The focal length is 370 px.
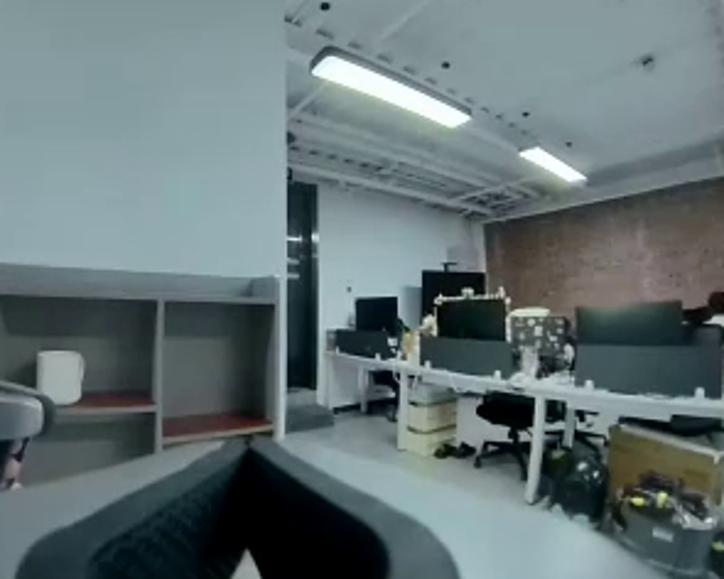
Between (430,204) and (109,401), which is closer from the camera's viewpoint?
(109,401)

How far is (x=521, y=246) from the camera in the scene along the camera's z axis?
5.24 m

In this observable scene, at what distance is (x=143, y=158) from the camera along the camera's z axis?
0.70 m

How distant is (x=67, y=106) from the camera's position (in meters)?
0.58

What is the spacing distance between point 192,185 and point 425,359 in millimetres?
2552

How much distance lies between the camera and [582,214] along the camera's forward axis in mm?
4613

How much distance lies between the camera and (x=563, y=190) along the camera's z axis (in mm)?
4757

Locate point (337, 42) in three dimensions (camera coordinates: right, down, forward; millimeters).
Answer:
(-76, -1515, 2036)

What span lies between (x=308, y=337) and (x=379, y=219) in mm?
1695

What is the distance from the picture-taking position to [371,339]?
3583mm

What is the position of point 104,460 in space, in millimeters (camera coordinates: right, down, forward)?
(-504, 373, 609)

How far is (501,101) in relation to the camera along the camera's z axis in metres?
2.92

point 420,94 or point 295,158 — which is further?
point 295,158

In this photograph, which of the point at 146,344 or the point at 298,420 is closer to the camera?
the point at 146,344

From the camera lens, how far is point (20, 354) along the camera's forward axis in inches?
20.75

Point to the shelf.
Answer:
[165, 290]

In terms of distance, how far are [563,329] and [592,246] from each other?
9.005 feet

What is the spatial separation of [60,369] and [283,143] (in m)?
0.78
